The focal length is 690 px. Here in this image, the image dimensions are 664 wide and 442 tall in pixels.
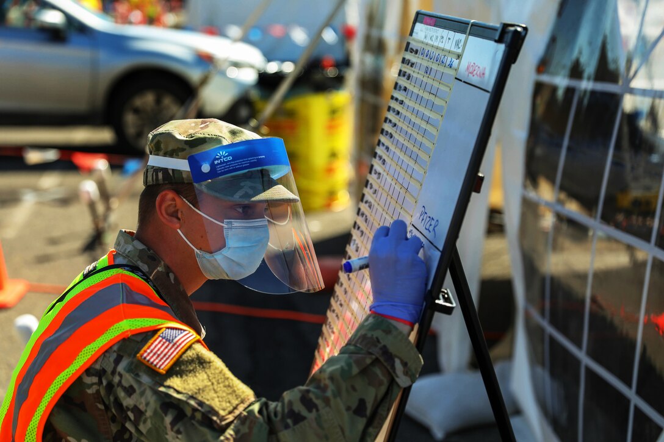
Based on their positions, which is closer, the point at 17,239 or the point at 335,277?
the point at 335,277

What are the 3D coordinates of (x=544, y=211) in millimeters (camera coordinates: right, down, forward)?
(866, -40, 2822)

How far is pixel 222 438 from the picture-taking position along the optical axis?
1185mm

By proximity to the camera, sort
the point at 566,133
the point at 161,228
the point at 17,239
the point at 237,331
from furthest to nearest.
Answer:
the point at 17,239, the point at 237,331, the point at 566,133, the point at 161,228

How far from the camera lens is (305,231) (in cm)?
167

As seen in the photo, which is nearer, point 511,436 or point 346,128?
point 511,436

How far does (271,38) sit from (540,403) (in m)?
8.37

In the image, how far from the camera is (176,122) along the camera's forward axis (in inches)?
61.6

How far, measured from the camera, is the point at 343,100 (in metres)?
6.36

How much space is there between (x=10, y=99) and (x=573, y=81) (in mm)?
7022

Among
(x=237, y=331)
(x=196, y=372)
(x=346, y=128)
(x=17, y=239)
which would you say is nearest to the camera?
(x=196, y=372)

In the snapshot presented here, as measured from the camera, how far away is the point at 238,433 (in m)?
1.19

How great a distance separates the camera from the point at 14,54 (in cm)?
760

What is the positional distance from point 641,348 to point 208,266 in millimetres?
1457

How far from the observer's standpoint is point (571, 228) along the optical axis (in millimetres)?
2629

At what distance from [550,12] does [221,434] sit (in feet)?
6.95

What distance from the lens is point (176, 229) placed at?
150 cm

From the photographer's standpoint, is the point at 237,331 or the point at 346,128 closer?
the point at 237,331

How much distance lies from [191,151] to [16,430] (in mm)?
651

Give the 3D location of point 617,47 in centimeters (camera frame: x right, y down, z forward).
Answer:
(93, -57, 227)

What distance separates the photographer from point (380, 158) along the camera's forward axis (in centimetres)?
180

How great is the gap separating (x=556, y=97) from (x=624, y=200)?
0.56 m

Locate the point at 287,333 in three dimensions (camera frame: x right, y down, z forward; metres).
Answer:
(-0.27, 0.68, 4.15)
